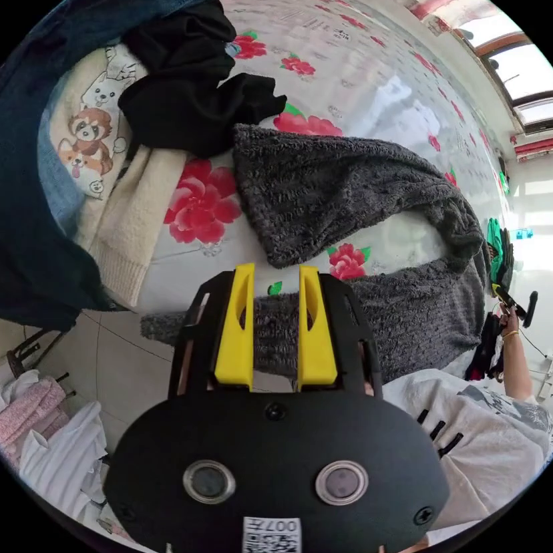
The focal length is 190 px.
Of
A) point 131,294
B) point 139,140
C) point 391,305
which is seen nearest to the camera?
point 139,140

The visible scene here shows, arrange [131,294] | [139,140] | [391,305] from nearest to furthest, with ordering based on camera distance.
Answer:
[139,140], [131,294], [391,305]

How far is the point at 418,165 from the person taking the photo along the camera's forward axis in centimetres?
28.4

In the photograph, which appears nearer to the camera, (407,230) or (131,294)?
(131,294)

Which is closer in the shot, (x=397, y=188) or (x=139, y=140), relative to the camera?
(x=139, y=140)

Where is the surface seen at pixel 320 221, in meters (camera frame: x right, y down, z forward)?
(0.061, -0.077, 0.252)

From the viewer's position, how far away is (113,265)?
20.9 cm

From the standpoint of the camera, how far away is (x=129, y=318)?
36.42 inches

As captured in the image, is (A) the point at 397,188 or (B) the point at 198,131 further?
(A) the point at 397,188

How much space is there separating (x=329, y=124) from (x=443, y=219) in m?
0.364

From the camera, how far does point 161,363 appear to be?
3.268ft

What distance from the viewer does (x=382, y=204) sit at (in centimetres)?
27.0

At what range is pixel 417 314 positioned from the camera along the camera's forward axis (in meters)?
0.342

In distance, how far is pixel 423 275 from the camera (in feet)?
1.115

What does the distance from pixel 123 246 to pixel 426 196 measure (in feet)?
1.738

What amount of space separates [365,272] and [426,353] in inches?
11.55

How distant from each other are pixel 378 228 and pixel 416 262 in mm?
144

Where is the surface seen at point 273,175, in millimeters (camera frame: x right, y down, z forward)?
(-5, -142, 243)

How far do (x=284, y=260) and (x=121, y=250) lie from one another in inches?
8.82

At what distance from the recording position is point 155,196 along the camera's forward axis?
207mm

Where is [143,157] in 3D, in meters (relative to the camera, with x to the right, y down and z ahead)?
(-0.188, -0.162, 0.190)

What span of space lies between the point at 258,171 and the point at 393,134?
39.9cm

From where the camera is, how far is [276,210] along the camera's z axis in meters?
0.252
